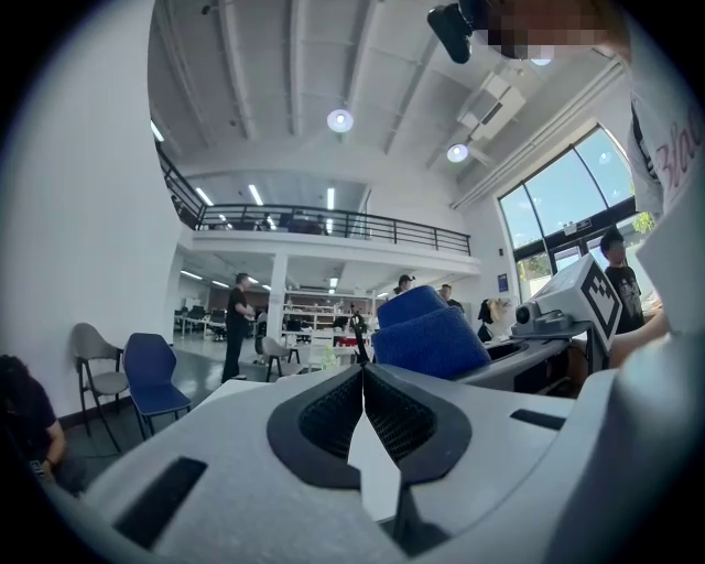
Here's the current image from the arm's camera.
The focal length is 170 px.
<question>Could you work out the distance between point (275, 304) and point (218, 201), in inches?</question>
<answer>236.9 in</answer>
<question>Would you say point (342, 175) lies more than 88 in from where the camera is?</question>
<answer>yep</answer>
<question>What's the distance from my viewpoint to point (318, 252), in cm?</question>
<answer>344.9 cm</answer>
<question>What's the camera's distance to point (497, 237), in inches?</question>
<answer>142.2 in</answer>
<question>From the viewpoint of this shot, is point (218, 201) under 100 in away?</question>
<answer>nope</answer>
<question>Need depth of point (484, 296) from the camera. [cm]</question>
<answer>392.3 cm</answer>
